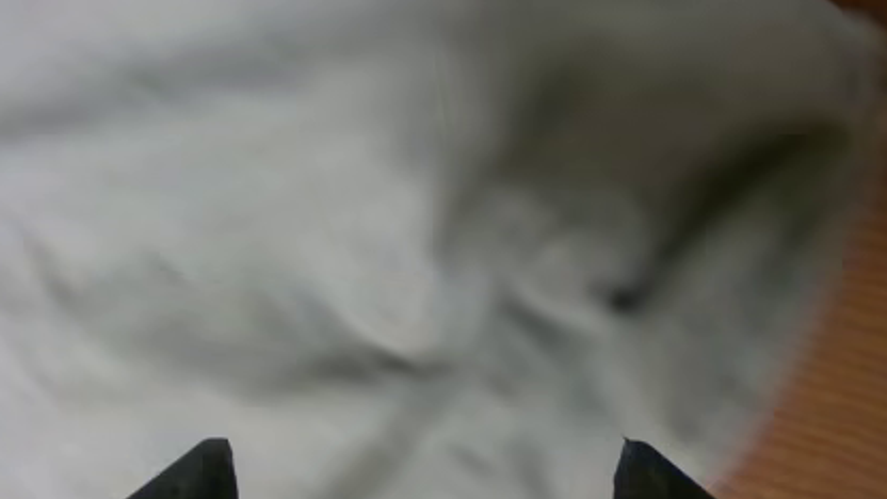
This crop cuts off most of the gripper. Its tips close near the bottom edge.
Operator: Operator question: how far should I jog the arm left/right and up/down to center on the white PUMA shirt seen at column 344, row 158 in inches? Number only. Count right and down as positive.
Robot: [-0.9, -0.5]
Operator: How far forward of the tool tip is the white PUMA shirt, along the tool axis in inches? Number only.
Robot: 4.3
